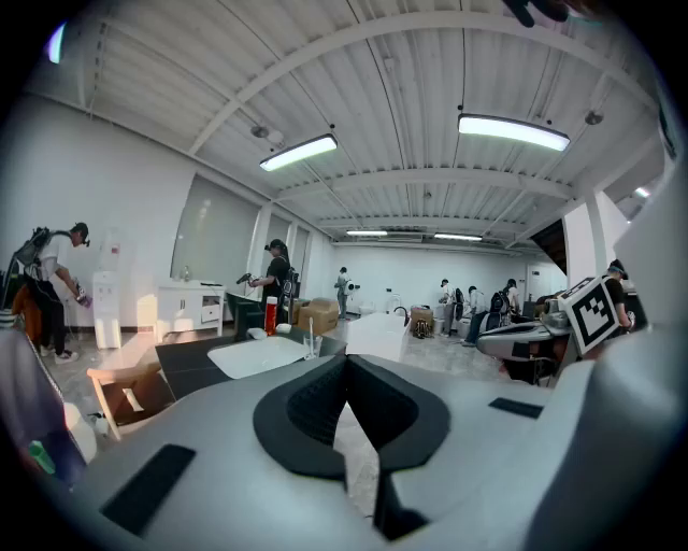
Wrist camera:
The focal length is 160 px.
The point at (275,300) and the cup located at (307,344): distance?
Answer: 0.34 m
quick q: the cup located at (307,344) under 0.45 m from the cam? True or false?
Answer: false
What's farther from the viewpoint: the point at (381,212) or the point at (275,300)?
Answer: the point at (381,212)
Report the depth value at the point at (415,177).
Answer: 2.06 m
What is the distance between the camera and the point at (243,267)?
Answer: 3.08 m
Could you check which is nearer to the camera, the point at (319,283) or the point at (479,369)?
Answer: the point at (479,369)
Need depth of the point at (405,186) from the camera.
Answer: 2.55 m
